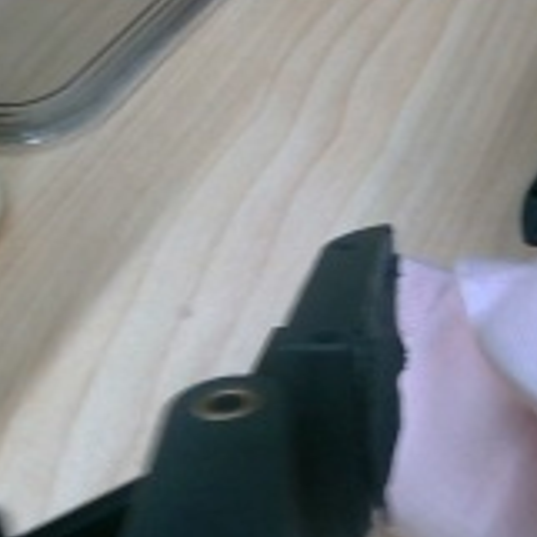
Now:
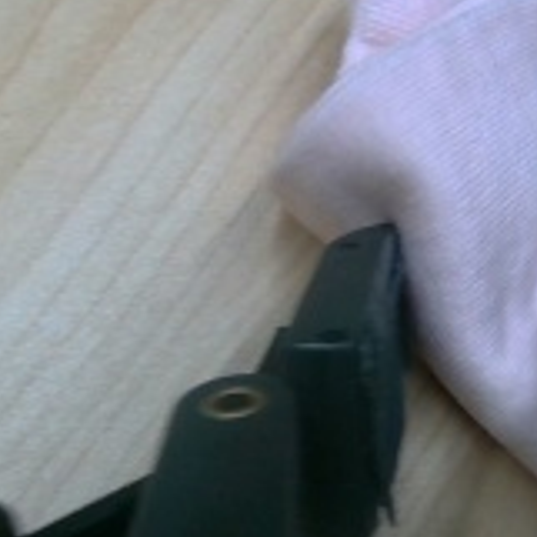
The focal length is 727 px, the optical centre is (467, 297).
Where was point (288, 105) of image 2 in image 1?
hidden
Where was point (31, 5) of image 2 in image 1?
[147, 368]
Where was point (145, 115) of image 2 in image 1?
hidden
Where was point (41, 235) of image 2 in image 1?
out of view
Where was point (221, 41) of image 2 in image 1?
hidden
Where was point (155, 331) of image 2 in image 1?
out of view
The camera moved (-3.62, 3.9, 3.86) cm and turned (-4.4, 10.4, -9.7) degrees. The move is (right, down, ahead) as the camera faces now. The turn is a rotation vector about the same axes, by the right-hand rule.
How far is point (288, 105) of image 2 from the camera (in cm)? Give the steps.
Match in image 1: hidden, so can't triangulate
Depth ≈ 12.7 cm
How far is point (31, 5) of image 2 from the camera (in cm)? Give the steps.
Match in image 1: (147, 368)
Lens distortion: small
With the camera's turn undone = (147, 368) rotated by (4.4, -10.4, 9.7) degrees = (-29, 244)
Shift in y = 244 - 5 = 239 px
Pixels from centre = 244 - 297 = -53 px
Depth = (focal length × move down - pixels from centre × move ahead) / shift = (727 × 3.9 - (-53) × 3.86) / 239 = (2835.3 - (-204.58)) / 239 = 3039.88 / 239 = 12.7 cm
